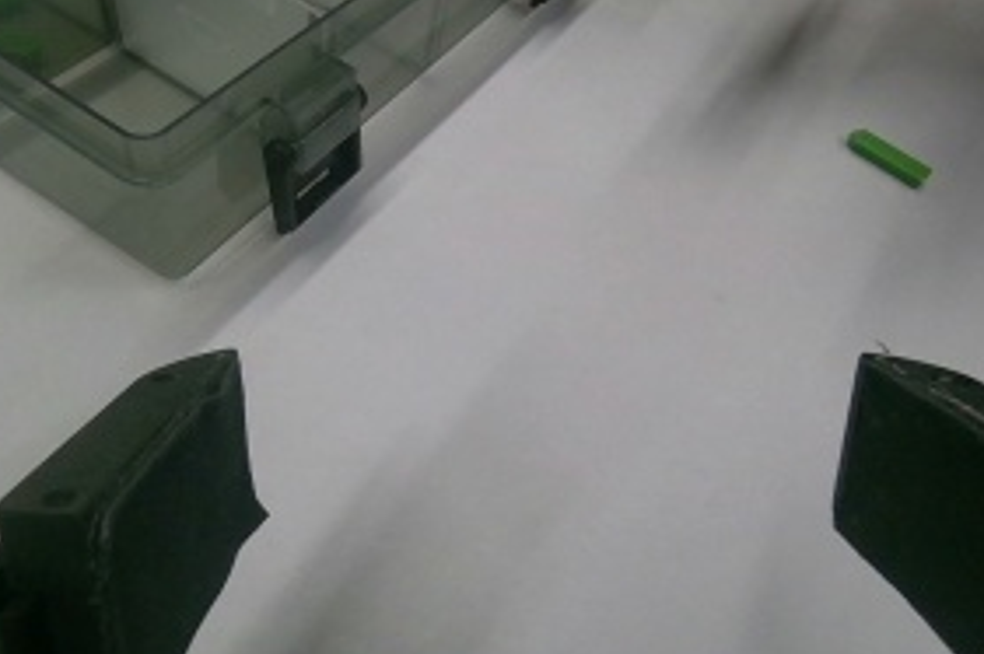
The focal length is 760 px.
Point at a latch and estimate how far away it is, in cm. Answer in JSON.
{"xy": [313, 113], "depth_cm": 14.9}
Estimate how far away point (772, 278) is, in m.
0.195
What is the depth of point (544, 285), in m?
0.179
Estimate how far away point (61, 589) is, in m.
0.064
